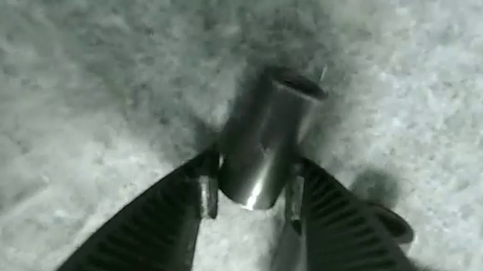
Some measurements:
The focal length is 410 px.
Edge to edge, the sleeve at (x=266, y=137) spans 20 millimetres.
At its longest, the sleeve at (x=266, y=137) measures roughly 39 millimetres.
